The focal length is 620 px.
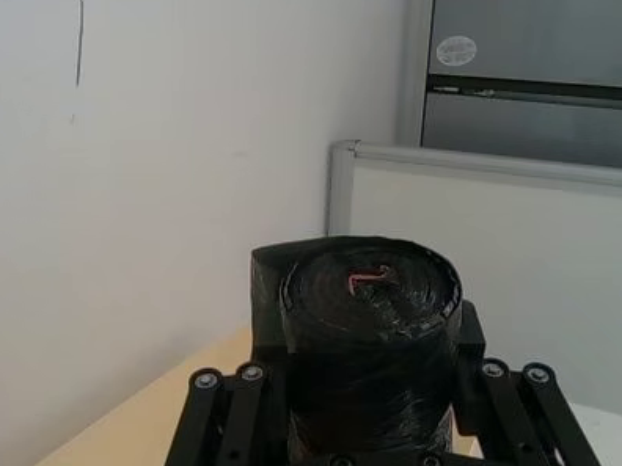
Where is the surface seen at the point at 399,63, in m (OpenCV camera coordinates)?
(0.160, -0.303, 1.114)

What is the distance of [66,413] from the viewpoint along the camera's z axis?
50.6 centimetres

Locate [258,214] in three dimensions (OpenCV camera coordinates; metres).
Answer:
(-0.061, -0.022, 0.740)

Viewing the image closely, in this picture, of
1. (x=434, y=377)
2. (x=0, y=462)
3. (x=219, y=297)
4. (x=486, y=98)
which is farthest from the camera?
(x=486, y=98)

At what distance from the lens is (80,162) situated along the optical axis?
0.486 metres

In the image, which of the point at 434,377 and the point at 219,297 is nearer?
the point at 434,377

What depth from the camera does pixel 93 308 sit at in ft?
1.715

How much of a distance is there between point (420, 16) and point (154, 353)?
78.2 cm

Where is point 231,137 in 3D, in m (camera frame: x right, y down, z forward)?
(-0.081, -0.099, 0.660)

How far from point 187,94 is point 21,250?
215mm

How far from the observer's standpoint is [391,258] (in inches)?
6.62

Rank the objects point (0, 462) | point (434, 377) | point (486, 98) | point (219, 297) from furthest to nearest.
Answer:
1. point (486, 98)
2. point (219, 297)
3. point (0, 462)
4. point (434, 377)

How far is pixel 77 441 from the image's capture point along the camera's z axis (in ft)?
1.530

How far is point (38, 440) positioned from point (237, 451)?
40.8cm

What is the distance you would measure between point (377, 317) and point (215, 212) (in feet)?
1.715

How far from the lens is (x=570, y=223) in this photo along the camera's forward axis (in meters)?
0.784

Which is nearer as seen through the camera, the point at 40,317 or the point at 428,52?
the point at 40,317

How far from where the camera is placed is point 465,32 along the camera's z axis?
110.8 centimetres

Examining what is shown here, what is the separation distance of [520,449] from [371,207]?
762mm

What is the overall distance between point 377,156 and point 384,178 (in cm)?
3.2

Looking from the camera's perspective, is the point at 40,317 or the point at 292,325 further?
the point at 40,317

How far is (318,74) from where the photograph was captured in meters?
0.815

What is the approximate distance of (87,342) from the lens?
0.520m
